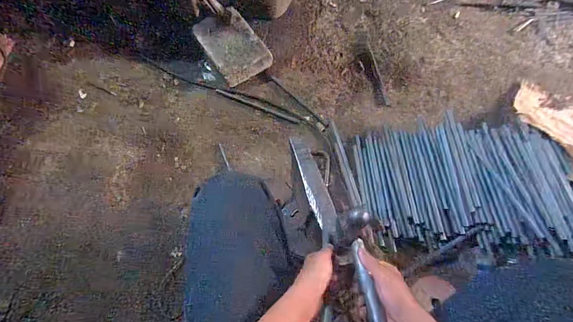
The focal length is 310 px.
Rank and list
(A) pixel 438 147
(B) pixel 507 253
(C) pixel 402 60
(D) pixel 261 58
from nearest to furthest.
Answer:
(B) pixel 507 253
(A) pixel 438 147
(D) pixel 261 58
(C) pixel 402 60

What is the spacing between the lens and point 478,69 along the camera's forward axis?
4.174 feet

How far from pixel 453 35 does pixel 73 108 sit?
153.7 centimetres

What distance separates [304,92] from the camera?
121.0 centimetres

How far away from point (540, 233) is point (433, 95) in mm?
585

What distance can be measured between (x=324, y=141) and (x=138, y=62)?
2.583 feet

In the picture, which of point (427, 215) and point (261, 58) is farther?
point (261, 58)

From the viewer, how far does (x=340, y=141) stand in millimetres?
1106

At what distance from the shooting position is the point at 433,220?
0.930m

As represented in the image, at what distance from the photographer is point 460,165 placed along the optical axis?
3.225ft

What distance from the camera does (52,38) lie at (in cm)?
113.7

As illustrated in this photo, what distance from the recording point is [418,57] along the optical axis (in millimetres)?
1304

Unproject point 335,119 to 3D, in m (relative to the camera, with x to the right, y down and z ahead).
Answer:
(0.179, -0.152, 1.155)

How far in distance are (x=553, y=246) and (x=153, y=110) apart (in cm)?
130.8

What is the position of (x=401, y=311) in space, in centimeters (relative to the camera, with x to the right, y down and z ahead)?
(16.3, 21.3, 44.3)

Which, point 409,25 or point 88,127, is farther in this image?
point 409,25

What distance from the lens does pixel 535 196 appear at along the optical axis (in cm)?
89.4

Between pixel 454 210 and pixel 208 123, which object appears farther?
pixel 208 123

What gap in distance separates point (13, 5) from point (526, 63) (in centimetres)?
193.6

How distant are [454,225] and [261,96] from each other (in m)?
0.781

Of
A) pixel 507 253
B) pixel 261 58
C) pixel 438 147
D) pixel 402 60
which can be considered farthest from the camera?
pixel 402 60

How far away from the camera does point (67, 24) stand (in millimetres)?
1130

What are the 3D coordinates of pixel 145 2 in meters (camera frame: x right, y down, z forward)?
(-0.519, -0.587, 1.158)
